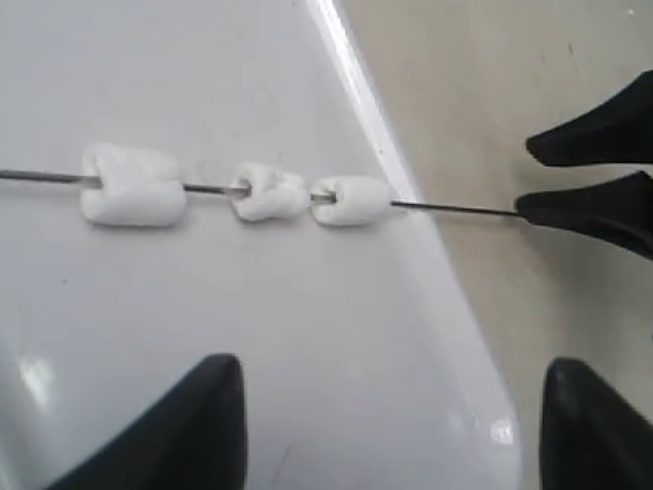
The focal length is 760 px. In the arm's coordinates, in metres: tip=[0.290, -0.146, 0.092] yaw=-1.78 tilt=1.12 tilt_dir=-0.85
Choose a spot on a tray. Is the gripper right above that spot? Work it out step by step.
Tray: pixel (408, 336)
Spot straight below the gripper: (48, 464)
Offset right in the image: about 0.130 m
Offset up in the image: about 0.058 m
Image right, in the arm's axes = (cos(yaw), sin(yaw)) = (cos(-1.78), sin(-1.78)) = (-0.208, -0.978)
Image up, in the arm's axes = (-sin(yaw), cos(yaw)) = (0.978, -0.208)
Move = offset right * image right + offset up * image up = 0.130 * (-0.208, -0.978) + 0.058 * (0.978, -0.208) = (0.030, -0.139) m
Target = tip + move = (0.290, -0.146) + (0.030, -0.139) = (0.320, -0.285) m
Distance to move = sqrt(0.030^2 + (-0.139)^2) = 0.142 m
Lined up (within 0.02 m)? 0.142 >= 0.02, so no
